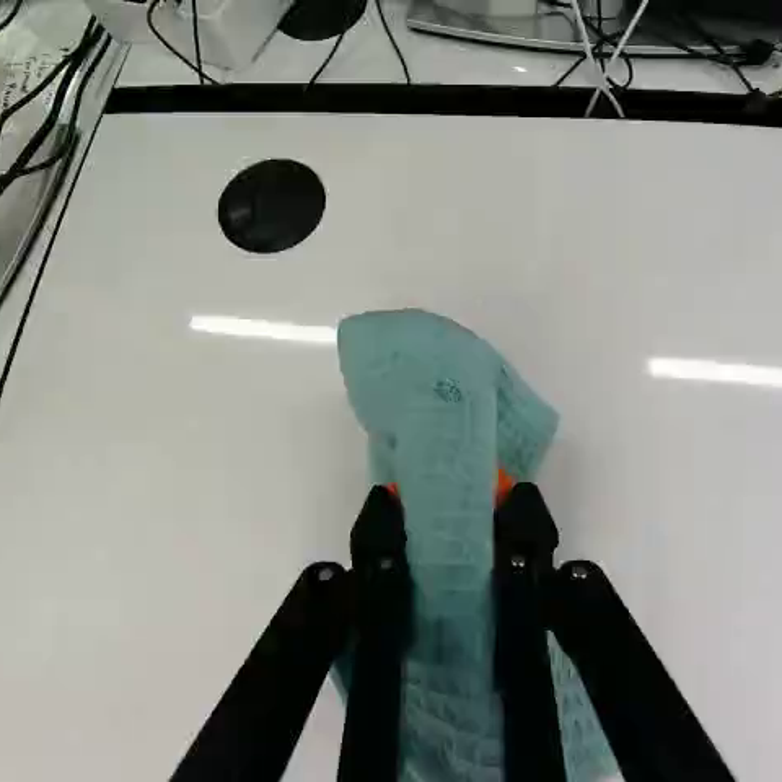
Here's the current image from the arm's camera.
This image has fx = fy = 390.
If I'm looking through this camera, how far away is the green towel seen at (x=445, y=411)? 12.2 centimeters
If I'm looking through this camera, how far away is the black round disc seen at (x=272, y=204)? 31.7 centimeters
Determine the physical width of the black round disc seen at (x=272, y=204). 8.9 centimeters
